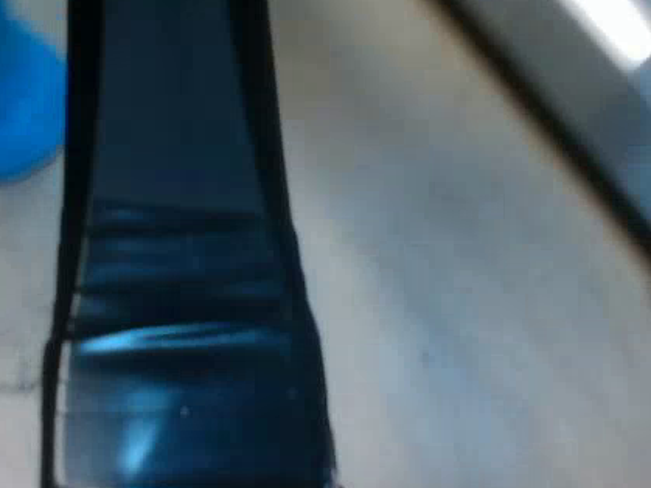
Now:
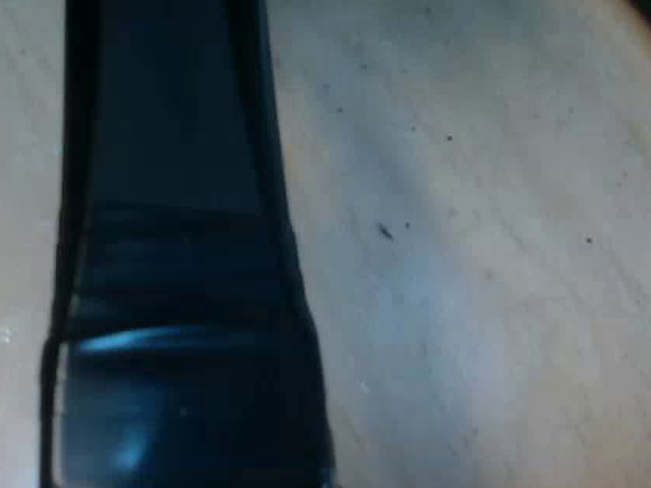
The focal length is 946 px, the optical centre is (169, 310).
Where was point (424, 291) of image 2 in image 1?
[468, 407]
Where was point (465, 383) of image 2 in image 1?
[498, 471]
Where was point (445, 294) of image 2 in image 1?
[482, 410]
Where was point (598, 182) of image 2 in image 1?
[582, 331]
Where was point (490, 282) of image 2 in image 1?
[512, 401]
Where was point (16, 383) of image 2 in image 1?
hidden
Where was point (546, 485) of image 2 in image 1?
out of view
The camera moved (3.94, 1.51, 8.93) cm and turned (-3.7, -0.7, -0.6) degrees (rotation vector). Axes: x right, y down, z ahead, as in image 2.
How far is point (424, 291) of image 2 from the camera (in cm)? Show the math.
Match in image 1: (468, 407)
Lens distortion: small
Corrected for the turn = (468, 407) rotated by (3.7, 0.7, 0.6) degrees = (479, 349)
Parallax in y = 349 - 291 = 58 px
Pixels from centre = 349 - 310 = 39 px
Depth = (focal length * move down - pixels from centre * move ahead) / parallax = (946 * 1.51 - 39 * 8.93) / 58 = (1428.46 - 348.27) / 58 = 1080.19 / 58 = 18.6 cm
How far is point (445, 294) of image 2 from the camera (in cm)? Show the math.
Match in image 1: (482, 410)
Lens distortion: small
Corrected for the turn = (482, 410) rotated by (3.7, 0.7, 0.6) degrees = (493, 352)
Parallax in y = 352 - 294 = 58 px
Pixels from centre = 352 - 310 = 42 px
Depth = (focal length * move down - pixels from centre * move ahead) / parallax = (946 * 1.51 - 42 * 8.93) / 58 = (1428.46 - 375.06) / 58 = 1053.4 / 58 = 18.2 cm
